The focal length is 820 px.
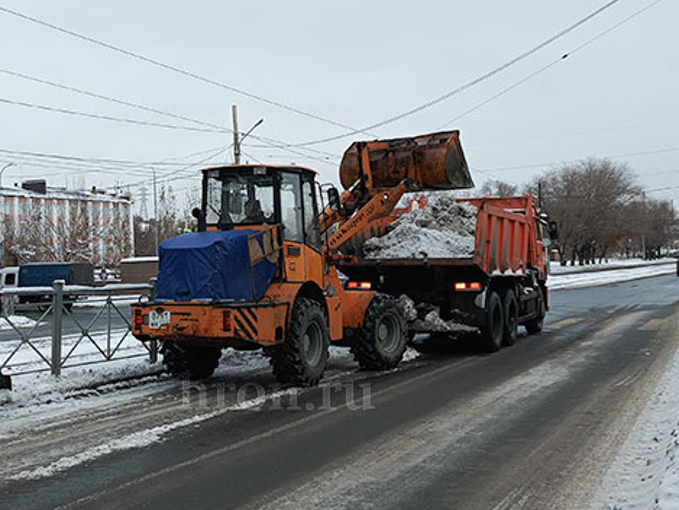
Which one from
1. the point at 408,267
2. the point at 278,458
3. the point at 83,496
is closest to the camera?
the point at 83,496

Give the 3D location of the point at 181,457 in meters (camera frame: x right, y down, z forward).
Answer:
(-1.37, 1.74, 7.10)

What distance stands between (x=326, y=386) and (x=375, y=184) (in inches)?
160

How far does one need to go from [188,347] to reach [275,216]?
7.28 ft

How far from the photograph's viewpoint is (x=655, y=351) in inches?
575

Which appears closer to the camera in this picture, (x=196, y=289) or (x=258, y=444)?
(x=258, y=444)

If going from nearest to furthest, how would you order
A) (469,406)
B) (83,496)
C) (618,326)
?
(83,496) → (469,406) → (618,326)

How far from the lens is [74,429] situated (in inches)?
325

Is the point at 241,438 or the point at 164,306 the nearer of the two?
the point at 241,438

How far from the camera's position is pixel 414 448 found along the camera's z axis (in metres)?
7.46

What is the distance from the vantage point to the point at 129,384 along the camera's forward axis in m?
11.4

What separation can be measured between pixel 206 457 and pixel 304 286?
4.49 meters

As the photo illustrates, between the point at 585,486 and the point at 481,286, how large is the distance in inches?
334

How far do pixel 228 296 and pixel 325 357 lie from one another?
1.87 metres

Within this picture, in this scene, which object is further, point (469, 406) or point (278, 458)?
point (469, 406)

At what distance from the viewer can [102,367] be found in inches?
487

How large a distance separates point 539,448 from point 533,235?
1136 centimetres

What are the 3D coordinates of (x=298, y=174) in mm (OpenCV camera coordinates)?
(-584, -1148, 11533)

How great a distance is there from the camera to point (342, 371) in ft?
41.7

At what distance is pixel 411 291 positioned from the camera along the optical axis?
14788 millimetres

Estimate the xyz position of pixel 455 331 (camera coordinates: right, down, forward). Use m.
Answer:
(2.10, 1.37, 15.28)

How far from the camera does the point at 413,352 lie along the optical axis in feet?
50.0

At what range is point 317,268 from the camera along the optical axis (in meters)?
11.7
